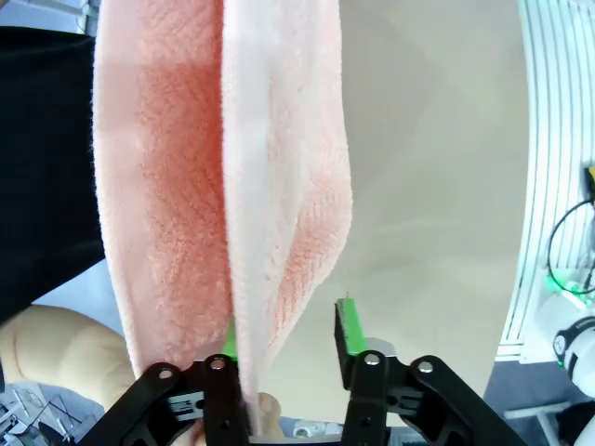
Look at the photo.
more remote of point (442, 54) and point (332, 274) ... point (332, 274)
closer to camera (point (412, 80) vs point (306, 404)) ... point (412, 80)
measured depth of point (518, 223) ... 45.0 centimeters
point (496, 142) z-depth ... 43.0 centimeters
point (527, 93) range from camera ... 39.7 centimeters
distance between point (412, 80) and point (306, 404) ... 61.8 centimeters
